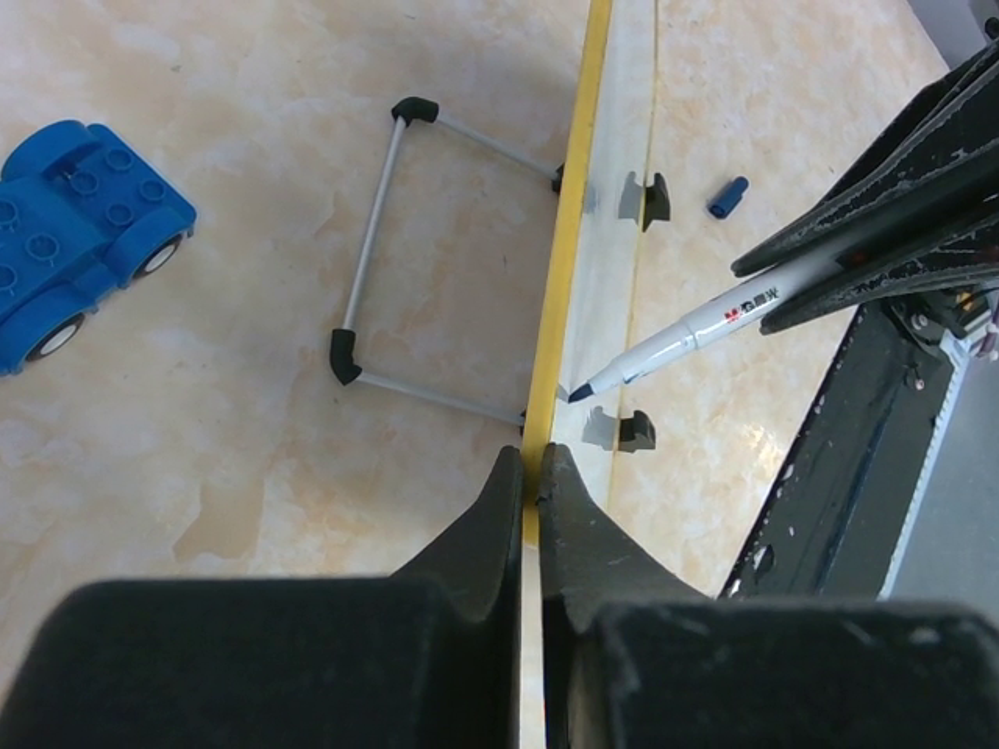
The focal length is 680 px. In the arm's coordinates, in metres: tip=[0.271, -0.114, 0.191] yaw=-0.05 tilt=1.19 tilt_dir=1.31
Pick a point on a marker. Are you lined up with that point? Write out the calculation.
Marker: at (751, 300)
Going straight down, the gripper lands at: (346, 509)
Gap right in the image ≈ 0.053 m
Gap up in the image ≈ 0.043 m
Image right, in the arm's axes = (cos(yaw), sin(yaw)) = (cos(-0.05), sin(-0.05)) = (0.999, -0.050)
Image up, in the arm's axes = (-sin(yaw), cos(yaw)) = (0.050, 0.999)
Move = gap right · image right + gap up · image up = 0.053 · (0.999, -0.050) + 0.043 · (0.050, 0.999) = (0.055, 0.040) m
Target = tip + move = (0.271, -0.114) + (0.055, 0.040) = (0.326, -0.074) m
Distance to move = √(0.055² + 0.040²) = 0.068 m
Lined up (within 0.02 m)? 0.068 ≥ 0.02, so no
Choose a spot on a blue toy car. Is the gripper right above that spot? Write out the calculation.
Blue toy car: at (2, 261)
Going straight down, the gripper lands at: (346, 509)
Gap right in the image ≈ -0.131 m
Gap up in the image ≈ 0.074 m
Image right, in the arm's axes = (cos(yaw), sin(yaw)) = (cos(-0.05), sin(-0.05)) = (0.999, -0.050)
Image up, in the arm's axes = (-sin(yaw), cos(yaw)) = (0.050, 0.999)
Move = gap right · image right + gap up · image up = -0.131 · (0.999, -0.050) + 0.074 · (0.050, 0.999) = (-0.127, 0.080) m
Target = tip + move = (0.271, -0.114) + (-0.127, 0.080) = (0.144, -0.034) m
Distance to move = √((-0.127)² + 0.080²) = 0.150 m
Lined up (within 0.02 m)? 0.150 ≥ 0.02, so no
